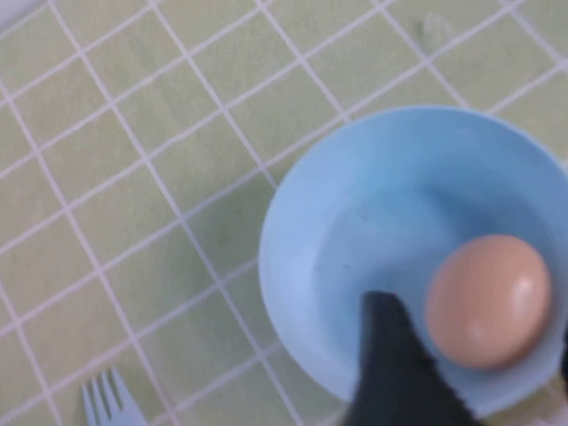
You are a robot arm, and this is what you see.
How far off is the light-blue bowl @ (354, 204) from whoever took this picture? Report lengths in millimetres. 265 millimetres
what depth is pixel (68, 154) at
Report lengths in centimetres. 31.6 centimetres
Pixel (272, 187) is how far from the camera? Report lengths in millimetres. 287 millimetres
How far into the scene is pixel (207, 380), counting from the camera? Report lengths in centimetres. 26.4 centimetres
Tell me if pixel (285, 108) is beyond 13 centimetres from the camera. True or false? True
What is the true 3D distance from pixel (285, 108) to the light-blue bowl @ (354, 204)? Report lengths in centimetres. 7.2 centimetres
